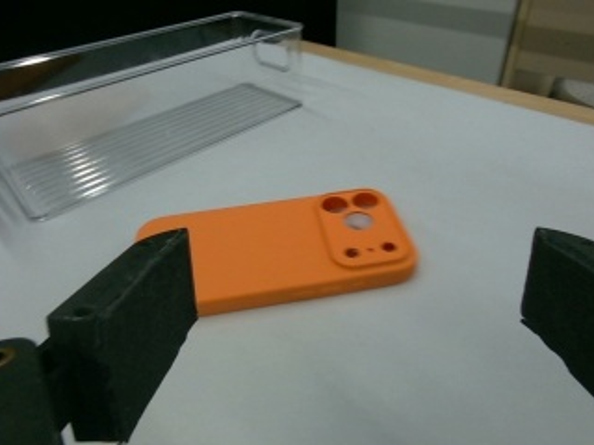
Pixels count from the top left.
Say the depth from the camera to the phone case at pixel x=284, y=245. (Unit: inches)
8.8 in
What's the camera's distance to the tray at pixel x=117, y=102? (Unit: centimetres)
28.8 cm
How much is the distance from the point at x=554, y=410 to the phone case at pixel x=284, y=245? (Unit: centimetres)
14.4 cm
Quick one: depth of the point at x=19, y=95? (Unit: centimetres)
31.7 cm
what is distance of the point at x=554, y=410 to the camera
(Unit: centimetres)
15.4 cm
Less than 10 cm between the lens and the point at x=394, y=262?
no
